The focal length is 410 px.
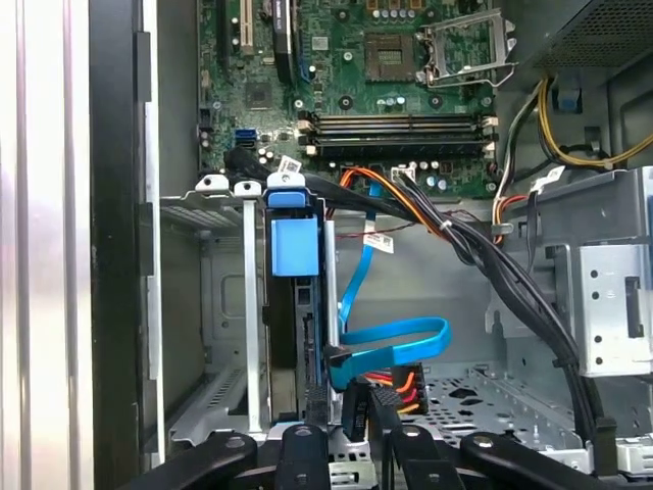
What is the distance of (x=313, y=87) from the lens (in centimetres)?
33.1

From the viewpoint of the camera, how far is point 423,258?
35.0 cm

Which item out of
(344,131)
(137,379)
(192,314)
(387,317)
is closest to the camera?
(137,379)

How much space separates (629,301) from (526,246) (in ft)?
0.315

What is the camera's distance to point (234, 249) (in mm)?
339

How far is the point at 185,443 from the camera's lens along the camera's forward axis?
182mm

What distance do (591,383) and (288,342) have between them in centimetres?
15.4

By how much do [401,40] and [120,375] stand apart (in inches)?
12.57

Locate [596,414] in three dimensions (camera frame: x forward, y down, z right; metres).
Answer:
(0.197, 0.081, 0.134)

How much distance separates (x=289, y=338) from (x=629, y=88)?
1.143ft

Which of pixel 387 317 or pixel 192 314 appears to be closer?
pixel 192 314

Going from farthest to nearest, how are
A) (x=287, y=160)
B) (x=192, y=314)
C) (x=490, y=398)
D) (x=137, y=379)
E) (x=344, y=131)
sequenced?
(x=344, y=131) > (x=192, y=314) > (x=490, y=398) > (x=287, y=160) > (x=137, y=379)

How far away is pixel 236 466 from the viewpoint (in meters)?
0.105

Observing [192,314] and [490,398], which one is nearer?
[490,398]

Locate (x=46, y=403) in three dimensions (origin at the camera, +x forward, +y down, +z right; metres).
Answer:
(0.332, 0.127, -0.231)

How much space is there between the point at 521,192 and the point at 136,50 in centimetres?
30.3

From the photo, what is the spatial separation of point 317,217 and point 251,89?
0.186 m

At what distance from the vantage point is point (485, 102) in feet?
1.098

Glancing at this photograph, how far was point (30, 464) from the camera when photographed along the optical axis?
33.0cm

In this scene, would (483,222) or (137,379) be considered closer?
(137,379)

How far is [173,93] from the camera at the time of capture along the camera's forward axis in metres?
0.257

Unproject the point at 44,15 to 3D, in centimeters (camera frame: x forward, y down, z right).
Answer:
(34.7, -20.4, -24.3)

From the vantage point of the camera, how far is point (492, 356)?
34.4 cm
